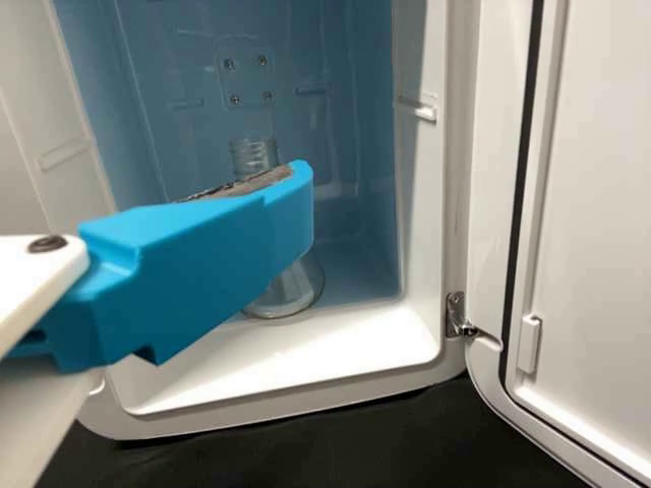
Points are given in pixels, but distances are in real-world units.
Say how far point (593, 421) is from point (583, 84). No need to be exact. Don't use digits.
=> Fourteen centimetres
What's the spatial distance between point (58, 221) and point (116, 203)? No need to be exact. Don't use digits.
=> Seven centimetres
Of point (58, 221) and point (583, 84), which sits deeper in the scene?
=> Point (58, 221)
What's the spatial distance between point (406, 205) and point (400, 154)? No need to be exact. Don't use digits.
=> Three centimetres
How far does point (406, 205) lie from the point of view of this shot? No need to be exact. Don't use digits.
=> Twenty-nine centimetres
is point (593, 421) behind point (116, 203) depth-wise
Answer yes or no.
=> No
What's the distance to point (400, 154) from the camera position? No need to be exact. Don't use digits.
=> Twenty-nine centimetres
